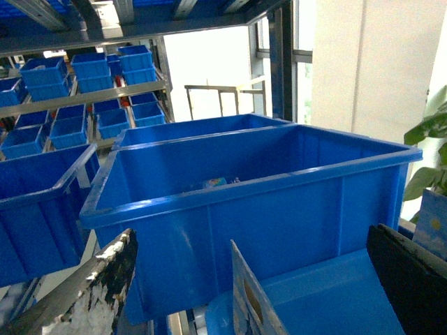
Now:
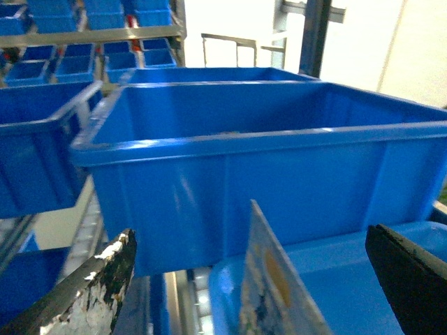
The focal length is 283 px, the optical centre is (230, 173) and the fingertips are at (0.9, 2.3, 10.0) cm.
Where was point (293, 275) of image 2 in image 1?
[262, 295]
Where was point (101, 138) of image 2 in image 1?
[103, 202]
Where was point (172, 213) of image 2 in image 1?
[170, 261]
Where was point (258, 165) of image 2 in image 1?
[238, 210]
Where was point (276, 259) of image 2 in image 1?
[250, 285]
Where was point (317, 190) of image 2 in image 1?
[291, 224]
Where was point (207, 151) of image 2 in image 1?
[195, 204]
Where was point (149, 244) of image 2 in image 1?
[151, 291]
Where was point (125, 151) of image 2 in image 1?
[124, 212]
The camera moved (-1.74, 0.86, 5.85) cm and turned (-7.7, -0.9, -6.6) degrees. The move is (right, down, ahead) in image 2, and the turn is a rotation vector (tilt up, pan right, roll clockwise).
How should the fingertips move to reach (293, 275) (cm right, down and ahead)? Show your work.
Same point in image 1: (262, 295)
Lens distortion: small
With the camera's turn undone = (262, 295) rotated by (7.7, 0.9, 6.6) degrees = (253, 255)
Disparity in x = 253 - 293 = -40 px
Pixels from centre = 253 - 230 = 23 px
Depth = (focal length * move right - pixels from centre * move ahead) / disparity = (283 * (-1.74) - 23 * 5.85) / (-40) = (-492.42 - 134.55) / (-40) = -626.97 / (-40) = 15.7 cm
Right of the camera = (x - centre x) * depth / focal length = (293 - 230) * 15.7 / 283 = 3.5 cm
Down from the camera = (y - centre y) * depth / focal length = (275 - 173) * 15.7 / 283 = 5.7 cm
From the fingertips = (right, down, depth) - fingertips = (3.5, 5.7, 15.7) - (0.9, 2.3, 10.0) = (2.6, 3.4, 5.7) cm
Between the fingers? no
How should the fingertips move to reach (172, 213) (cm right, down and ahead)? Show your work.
Same point in image 1: (170, 261)
Lens distortion: small
With the camera's turn undone = (170, 261) rotated by (7.7, 0.9, 6.6) degrees = (169, 214)
Disparity in x = 169 - 172 = -3 px, too small to triangulate
Estimated depth: about 29.0 cm
Right of the camera = (x - centre x) * depth / focal length = (172 - 230) * 29.0 / 283 = -5.9 cm
Down from the camera = (y - centre y) * depth / focal length = (213 - 173) * 29.0 / 283 = 4.1 cm
From the fingertips = (right, down, depth) - fingertips = (-5.9, 4.1, 29.0) - (0.9, 2.3, 10.0) = (-6.8, 1.8, 19.0) cm
Between the fingers? no
